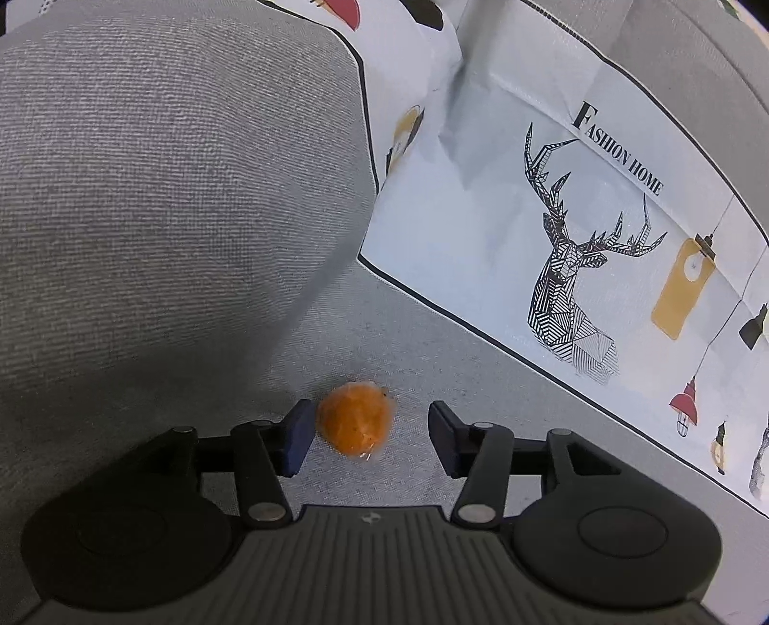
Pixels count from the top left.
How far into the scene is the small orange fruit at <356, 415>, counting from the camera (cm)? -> 17.0 centimetres
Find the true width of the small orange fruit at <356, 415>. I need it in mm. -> 40 millimetres
